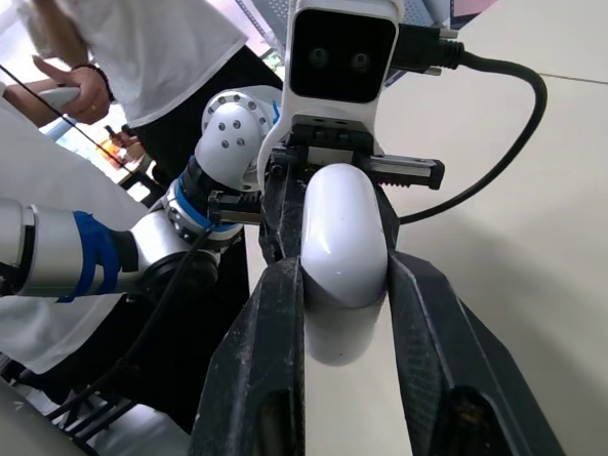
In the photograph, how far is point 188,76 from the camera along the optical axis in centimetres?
96.2

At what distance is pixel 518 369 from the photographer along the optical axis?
0.201 ft

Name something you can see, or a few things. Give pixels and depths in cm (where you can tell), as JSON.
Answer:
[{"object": "white shirt", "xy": [136, 41]}, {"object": "case", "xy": [340, 245], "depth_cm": 8.8}]

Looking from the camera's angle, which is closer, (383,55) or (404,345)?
(404,345)

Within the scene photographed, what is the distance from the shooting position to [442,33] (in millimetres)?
158

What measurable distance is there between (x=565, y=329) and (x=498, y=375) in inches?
7.98

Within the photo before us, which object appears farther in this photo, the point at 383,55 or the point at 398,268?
the point at 383,55

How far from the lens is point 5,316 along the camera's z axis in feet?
2.184

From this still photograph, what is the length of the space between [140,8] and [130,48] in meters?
0.097

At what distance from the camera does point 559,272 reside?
0.249m

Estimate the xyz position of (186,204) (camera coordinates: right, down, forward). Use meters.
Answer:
(-0.095, -0.019, 0.321)

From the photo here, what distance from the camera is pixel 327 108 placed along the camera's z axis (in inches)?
6.81

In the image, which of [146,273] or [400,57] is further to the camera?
[146,273]

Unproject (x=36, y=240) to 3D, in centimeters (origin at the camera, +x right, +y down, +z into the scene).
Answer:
(-19.2, 0.9, 28.6)

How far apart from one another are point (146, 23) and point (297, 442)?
1085 mm

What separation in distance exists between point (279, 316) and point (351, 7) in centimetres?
12.0

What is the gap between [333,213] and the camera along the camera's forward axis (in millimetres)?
96

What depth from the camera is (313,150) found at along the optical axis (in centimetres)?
17.2
